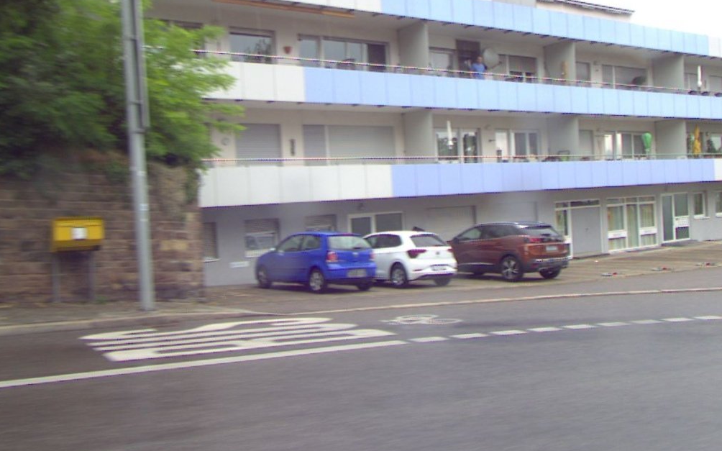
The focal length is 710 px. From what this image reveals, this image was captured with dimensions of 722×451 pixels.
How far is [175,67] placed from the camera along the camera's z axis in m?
15.0

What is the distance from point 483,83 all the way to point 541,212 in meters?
6.73

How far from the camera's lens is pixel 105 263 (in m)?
13.0

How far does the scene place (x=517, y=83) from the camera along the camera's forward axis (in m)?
26.1

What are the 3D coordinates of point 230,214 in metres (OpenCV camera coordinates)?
(-3.88, -0.30, 20.62)

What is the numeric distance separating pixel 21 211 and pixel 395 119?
581 inches

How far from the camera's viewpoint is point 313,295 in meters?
14.4

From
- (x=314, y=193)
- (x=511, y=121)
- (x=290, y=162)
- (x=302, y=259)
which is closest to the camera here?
(x=302, y=259)

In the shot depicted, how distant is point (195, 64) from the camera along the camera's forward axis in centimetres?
1599

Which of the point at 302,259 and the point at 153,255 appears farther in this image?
the point at 302,259

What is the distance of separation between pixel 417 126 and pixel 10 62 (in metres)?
14.7

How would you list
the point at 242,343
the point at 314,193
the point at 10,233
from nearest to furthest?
1. the point at 242,343
2. the point at 10,233
3. the point at 314,193

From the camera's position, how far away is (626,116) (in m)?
32.6

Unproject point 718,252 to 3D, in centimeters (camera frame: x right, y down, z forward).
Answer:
(1405, 101, 2934)

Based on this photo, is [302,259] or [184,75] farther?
[302,259]

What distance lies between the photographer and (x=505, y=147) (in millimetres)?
28292

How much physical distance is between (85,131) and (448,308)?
286 inches

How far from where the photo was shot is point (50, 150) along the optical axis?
41.4 feet

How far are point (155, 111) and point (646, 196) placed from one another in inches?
1037

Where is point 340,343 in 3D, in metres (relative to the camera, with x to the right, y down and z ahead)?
(-0.27, 1.41, 8.80)

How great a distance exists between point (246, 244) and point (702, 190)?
25.9 m

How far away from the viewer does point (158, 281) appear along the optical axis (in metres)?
13.6
